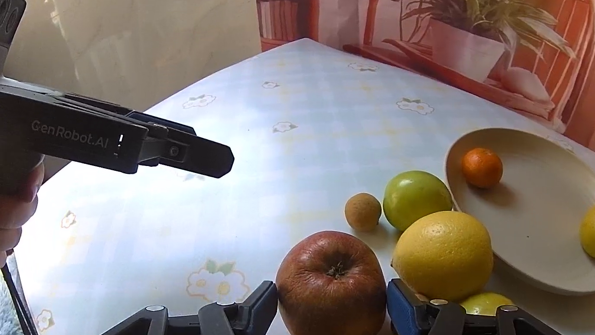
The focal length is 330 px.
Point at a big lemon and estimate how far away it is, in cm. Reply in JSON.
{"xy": [446, 254], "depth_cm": 16.9}
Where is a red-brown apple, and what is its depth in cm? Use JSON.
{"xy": [331, 292], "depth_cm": 12.6}
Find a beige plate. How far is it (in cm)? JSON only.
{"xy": [545, 187], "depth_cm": 26.8}
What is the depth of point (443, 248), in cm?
17.0
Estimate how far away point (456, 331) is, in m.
0.077
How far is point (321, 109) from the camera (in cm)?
36.5
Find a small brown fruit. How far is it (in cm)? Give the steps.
Pixel: (362, 212)
Edges: (363, 193), (363, 232)
Size in the image = 232 - 193 = 39 px
Actual size ~ 2.8 cm
Depth = focal length * actual size / size in the image = 330 * 2.8 / 39 = 23.7 cm
